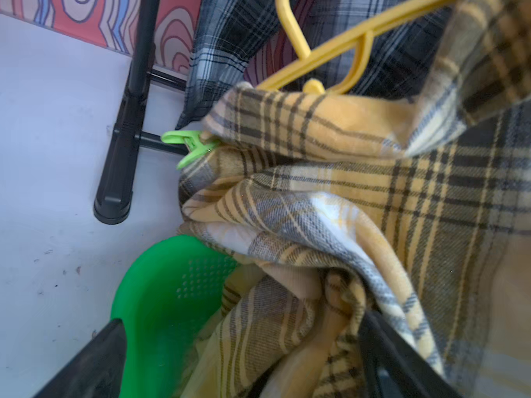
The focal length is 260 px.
Input: What planar move lines the claw up with the green clothespin, no forward motion?
Output: left 2.5 cm, up 2.8 cm
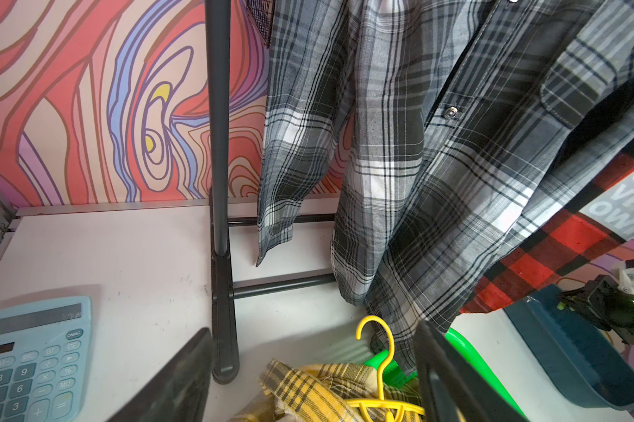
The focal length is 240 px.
Input: What planar move lines the claw up with the calculator, no forward motion?
Output: left 35.6 cm, down 20.7 cm
